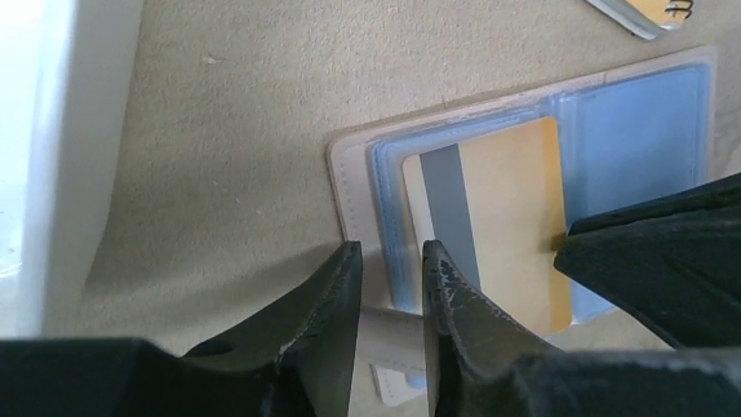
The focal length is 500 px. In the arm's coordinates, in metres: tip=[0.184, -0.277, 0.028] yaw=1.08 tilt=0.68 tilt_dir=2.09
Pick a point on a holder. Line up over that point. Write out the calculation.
Holder: pixel (349, 182)
Where the gripper would land: (375, 233)
Offset right in the picture ≈ -0.008 m
Offset up in the picture ≈ 0.017 m
Picture right, in the arm's axes = (cos(yaw), sin(yaw)) = (cos(1.08), sin(1.08)) = (0.471, 0.882)
Picture up, in the arm's axes = (-sin(yaw), cos(yaw)) = (-0.882, 0.471)
Move = offset right × picture right + offset up × picture up = -0.008 × (0.471, 0.882) + 0.017 × (-0.882, 0.471) = (-0.019, 0.001) m
Target = tip + move = (0.184, -0.277) + (-0.019, 0.001) = (0.165, -0.276) m
Distance to move = √((-0.019)² + 0.001²) = 0.019 m
Lined up before the move (within 0.02 m)? 0.019 < 0.02, so yes
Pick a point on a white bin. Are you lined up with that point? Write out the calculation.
White bin: pixel (58, 72)
Where the gripper would land: (375, 233)
Offset right in the picture ≈ -0.076 m
Offset up in the picture ≈ 0.053 m
Picture right, in the arm's axes = (cos(yaw), sin(yaw)) = (cos(1.08), sin(1.08)) = (0.471, 0.882)
Picture up, in the arm's axes = (-sin(yaw), cos(yaw)) = (-0.882, 0.471)
Move = offset right × picture right + offset up × picture up = -0.076 × (0.471, 0.882) + 0.053 × (-0.882, 0.471) = (-0.083, -0.042) m
Target = tip + move = (0.184, -0.277) + (-0.083, -0.042) = (0.101, -0.319) m
Distance to move = √((-0.083)² + (-0.042)²) = 0.093 m
Lined up (within 0.02 m)? 0.093 ≥ 0.02, so no
